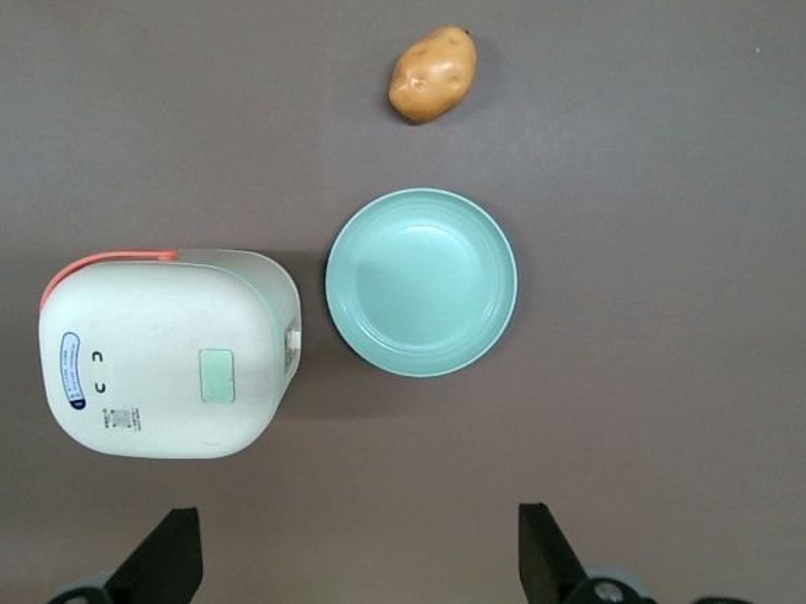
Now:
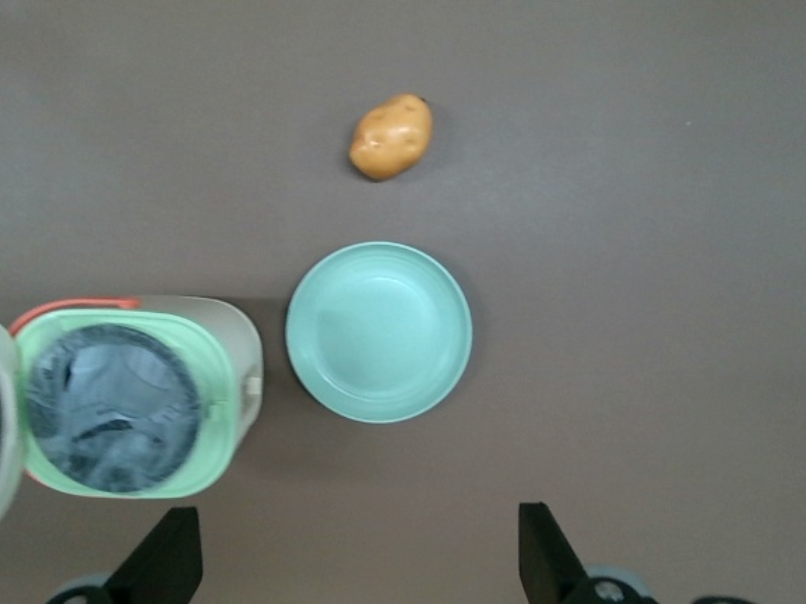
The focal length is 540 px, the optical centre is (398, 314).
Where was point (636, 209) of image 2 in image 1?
[695, 148]
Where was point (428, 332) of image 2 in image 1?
[471, 283]
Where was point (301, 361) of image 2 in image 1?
[340, 314]
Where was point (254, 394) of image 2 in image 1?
[295, 348]
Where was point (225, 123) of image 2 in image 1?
[256, 65]
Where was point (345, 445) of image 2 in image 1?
[386, 399]
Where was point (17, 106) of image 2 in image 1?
[41, 53]
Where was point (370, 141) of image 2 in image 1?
[412, 79]
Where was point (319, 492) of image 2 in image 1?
[360, 447]
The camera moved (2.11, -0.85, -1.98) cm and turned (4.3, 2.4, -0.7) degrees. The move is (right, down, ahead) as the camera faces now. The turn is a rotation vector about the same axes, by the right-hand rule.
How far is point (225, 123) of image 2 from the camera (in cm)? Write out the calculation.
In image 1: (256, 65)
Lens distortion: small
With the camera's turn undone = (256, 65) rotated by (-4.3, -2.4, 0.7) degrees = (239, 108)
Shift in y = 108 - 123 = -15 px
Pixels from centre = 108 - 314 = -206 px
Depth = (focal length × move down - pixels from centre × move ahead) / shift = (540 × (-0.85) - (-206) × (-1.98)) / (-15) = (-459 - 407.88) / (-15) = -866.88 / (-15) = 57.8 cm
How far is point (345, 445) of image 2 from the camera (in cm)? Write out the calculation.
In image 1: (386, 399)
Lens distortion: small
With the camera's turn undone = (386, 399) rotated by (-4.3, -2.4, 0.7) degrees = (362, 441)
Shift in x = 362 - 345 = 17 px
Pixels from centre = 362 - 398 = -36 px
Depth = (focal length × move right - pixels from centre × move ahead) / shift = (540 × 2.11 - (-36) × (-1.98)) / 17 = (1139.4 - 71.28) / 17 = 1068.12 / 17 = 62.8 cm
